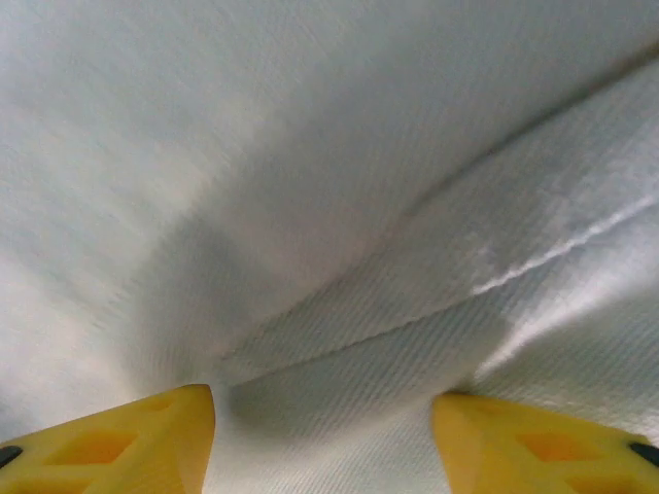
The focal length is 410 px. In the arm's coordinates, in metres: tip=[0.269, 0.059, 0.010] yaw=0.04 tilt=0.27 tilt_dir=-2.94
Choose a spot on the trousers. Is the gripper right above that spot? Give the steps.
Trousers: at (308, 154)
Where the gripper would land: (332, 404)
Offset right in the picture ~ -0.005 m
Offset up in the picture ~ 0.057 m
Picture right, in the arm's axes = (cos(yaw), sin(yaw)) = (cos(0.04), sin(0.04)) = (0.999, 0.040)
Picture up, in the arm's axes = (-sin(yaw), cos(yaw)) = (-0.040, 0.999)
Move = offset right * picture right + offset up * picture up = -0.005 * (0.999, 0.040) + 0.057 * (-0.040, 0.999) = (-0.007, 0.057) m
Goal = tip + move = (0.269, 0.059) + (-0.007, 0.057) = (0.262, 0.116) m
Distance to move = sqrt((-0.007)**2 + 0.057**2) = 0.057 m
Lined up (within 0.02 m)? 0.057 >= 0.02, so no
